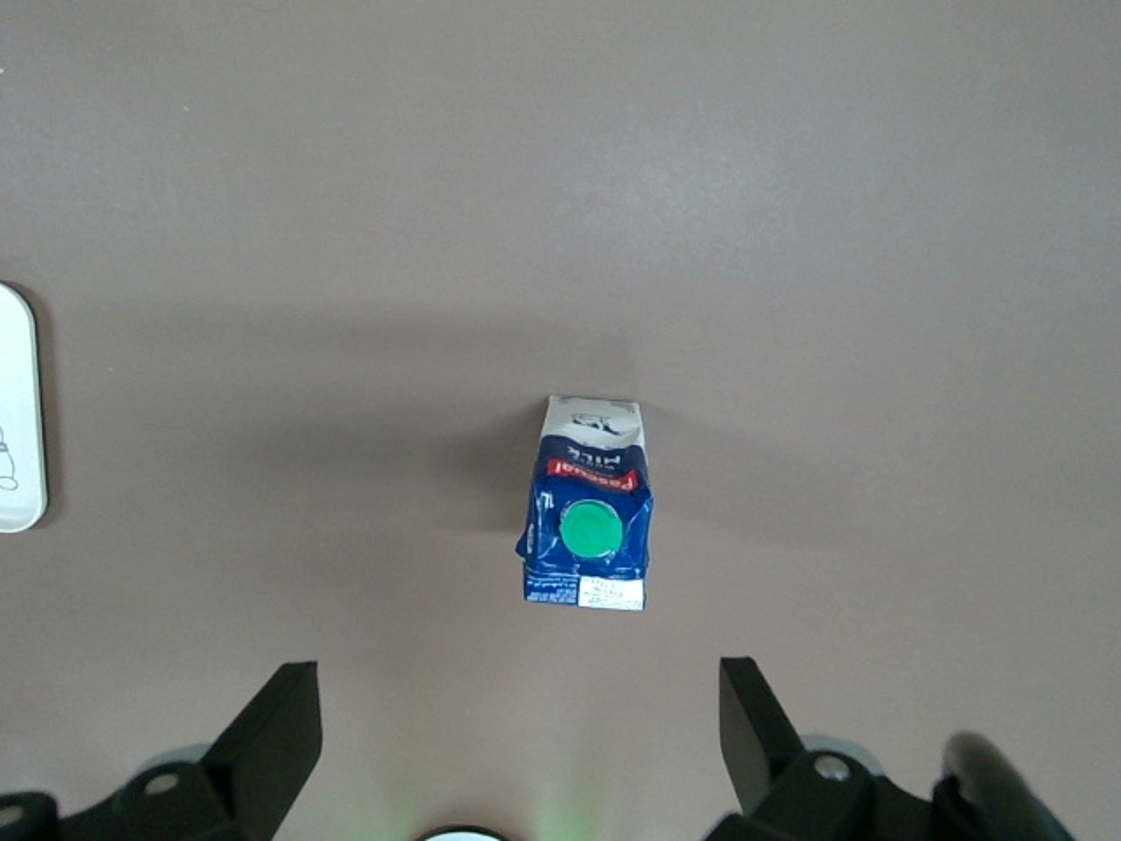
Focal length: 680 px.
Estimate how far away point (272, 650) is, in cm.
63.3
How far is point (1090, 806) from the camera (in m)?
0.662
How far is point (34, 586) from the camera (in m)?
0.620
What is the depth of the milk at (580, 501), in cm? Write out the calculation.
Actual span ≈ 7.0 cm
Endpoints: (529, 498), (652, 507)
Apparent span = sqrt((652 - 529)^2 + (507 - 498)^2) = 123 px
Distance = focal length * actual span / apparent span = 680 * 7.0 / 123 = 38.7 cm
